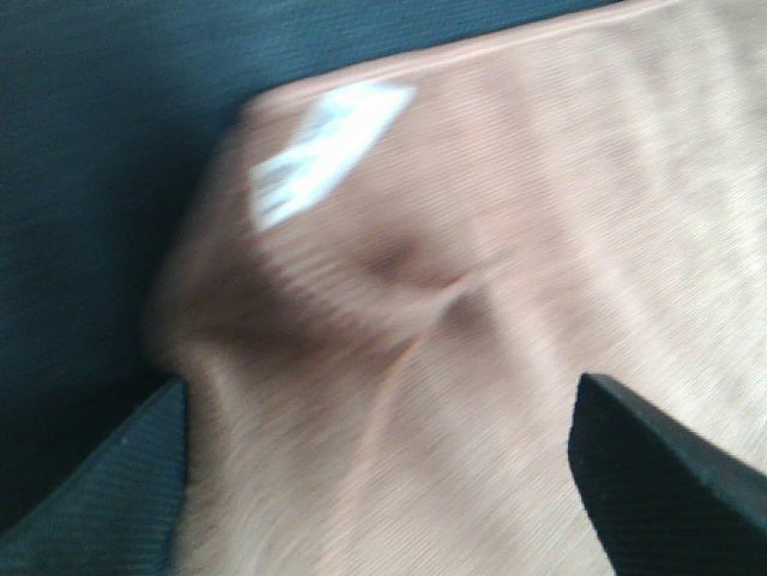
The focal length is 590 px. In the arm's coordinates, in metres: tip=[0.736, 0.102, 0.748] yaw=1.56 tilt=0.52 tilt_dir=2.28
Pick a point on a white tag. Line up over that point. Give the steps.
White tag: pixel (352, 114)
Spot straight below the gripper: (345, 393)
Gap right in the picture ≈ 0.001 m
Gap up in the picture ≈ 0.065 m
Picture right, in the arm's axes = (cos(yaw), sin(yaw)) = (cos(1.56), sin(1.56)) = (0.011, 1.000)
Picture up, in the arm's axes = (-sin(yaw), cos(yaw)) = (-1.000, 0.011)
Move = gap right * picture right + gap up * picture up = 0.001 * (0.011, 1.000) + 0.065 * (-1.000, 0.011) = (-0.065, 0.002) m
Target = tip + move = (0.736, 0.102) + (-0.065, 0.002) = (0.671, 0.104) m
Length of the move = sqrt((-0.065)^2 + 0.002^2) = 0.065 m
Lined up before moving (within 0.02 m)? 0.065 >= 0.02, so no
